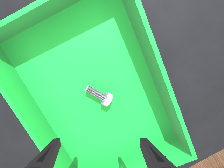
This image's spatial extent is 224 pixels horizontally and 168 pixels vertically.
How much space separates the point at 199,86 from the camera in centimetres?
22.2

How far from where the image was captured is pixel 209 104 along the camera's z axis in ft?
0.757

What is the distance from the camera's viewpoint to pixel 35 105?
0.193 meters

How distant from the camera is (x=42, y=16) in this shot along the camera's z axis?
162 mm

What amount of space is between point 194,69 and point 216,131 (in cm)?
11.2

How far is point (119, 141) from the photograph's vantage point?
228 mm

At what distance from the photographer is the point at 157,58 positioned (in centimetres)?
15.8

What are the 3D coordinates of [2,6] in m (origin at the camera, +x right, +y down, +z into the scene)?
(-0.139, -0.100, 0.167)

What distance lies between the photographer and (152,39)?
0.153 m

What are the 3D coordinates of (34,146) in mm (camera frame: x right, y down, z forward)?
(-127, 103, 219)

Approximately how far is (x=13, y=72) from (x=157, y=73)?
0.186 m

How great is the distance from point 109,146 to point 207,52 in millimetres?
198

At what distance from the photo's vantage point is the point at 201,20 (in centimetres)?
19.9

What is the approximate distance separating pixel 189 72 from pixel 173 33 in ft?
0.198

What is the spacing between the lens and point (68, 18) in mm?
176

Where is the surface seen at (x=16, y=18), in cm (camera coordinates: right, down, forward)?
(-9.6, -6.6, 13.2)

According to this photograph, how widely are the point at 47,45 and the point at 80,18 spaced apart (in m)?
0.057
